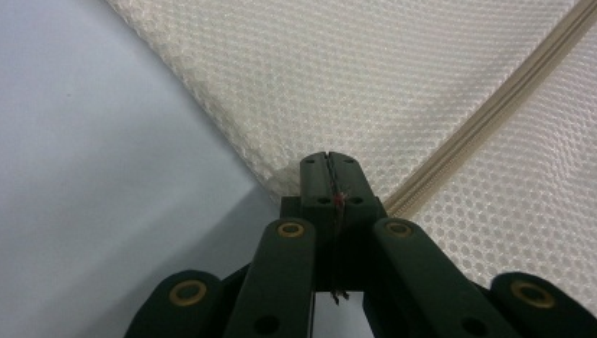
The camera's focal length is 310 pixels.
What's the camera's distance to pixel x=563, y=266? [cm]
10.9 centimeters

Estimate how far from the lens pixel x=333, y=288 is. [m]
0.078 meters

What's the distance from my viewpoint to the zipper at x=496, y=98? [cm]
13.4 centimeters

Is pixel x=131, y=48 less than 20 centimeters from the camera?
yes

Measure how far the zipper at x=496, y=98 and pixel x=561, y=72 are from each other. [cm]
4.4 centimeters

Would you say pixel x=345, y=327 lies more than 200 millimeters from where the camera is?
no

